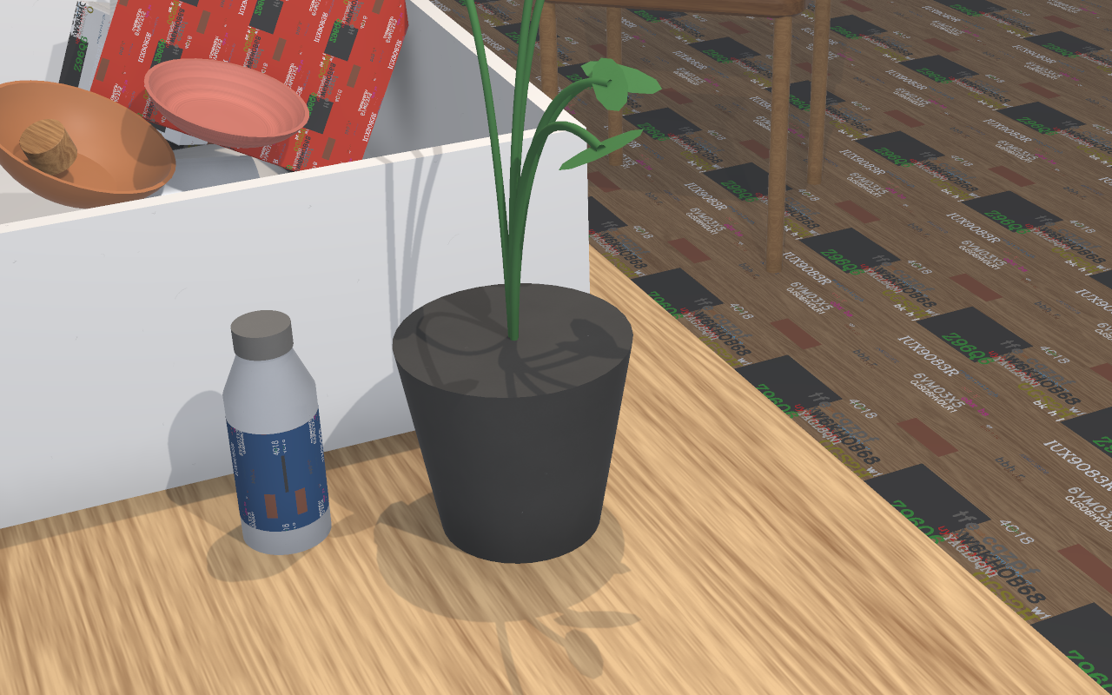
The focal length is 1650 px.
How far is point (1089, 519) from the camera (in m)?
2.08
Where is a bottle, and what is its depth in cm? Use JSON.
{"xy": [274, 438], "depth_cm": 83.5}
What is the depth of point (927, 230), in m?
2.84
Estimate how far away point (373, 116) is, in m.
1.19
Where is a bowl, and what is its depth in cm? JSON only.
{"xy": [225, 102], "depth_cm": 115.2}
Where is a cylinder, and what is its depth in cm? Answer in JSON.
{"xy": [49, 146], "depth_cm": 107.6}
